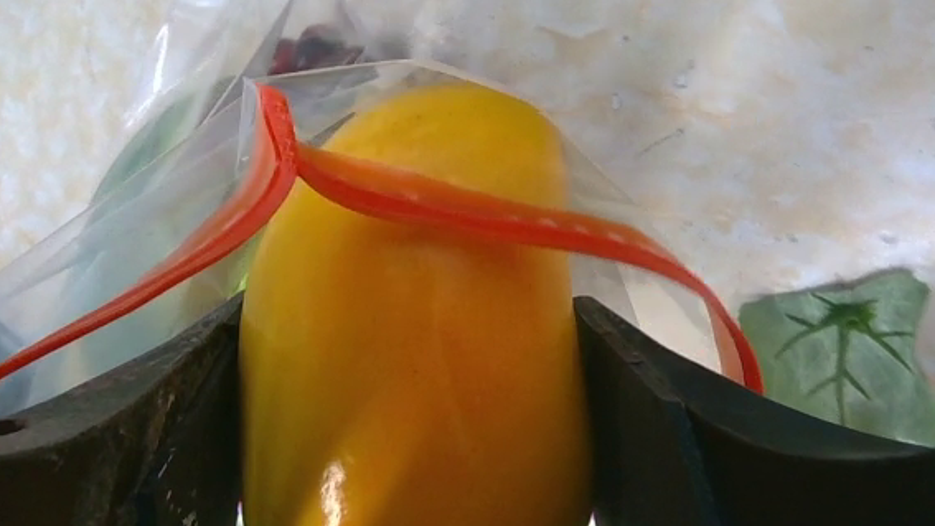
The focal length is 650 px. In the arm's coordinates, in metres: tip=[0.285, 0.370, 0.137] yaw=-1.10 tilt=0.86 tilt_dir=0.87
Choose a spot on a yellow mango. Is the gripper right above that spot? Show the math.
Yellow mango: pixel (416, 452)
Going straight down, the gripper lands at: (424, 310)
Offset right in the image ≈ 0.021 m
Offset up in the image ≈ -0.010 m
Image right, in the arm's axes = (cos(yaw), sin(yaw)) = (cos(-1.10), sin(-1.10)) = (0.454, -0.891)
Image up, in the arm's axes = (-sin(yaw), cos(yaw)) = (0.891, 0.454)
Move = offset right * image right + offset up * image up = 0.021 * (0.454, -0.891) + (-0.010) * (0.891, 0.454) = (0.001, -0.023) m
New position = tip + move = (0.285, 0.370) + (0.001, -0.023) = (0.286, 0.347) m
Length of the move = sqrt(0.001^2 + (-0.023)^2) = 0.023 m
Lined up (within 0.02 m)? 0.023 >= 0.02, so no
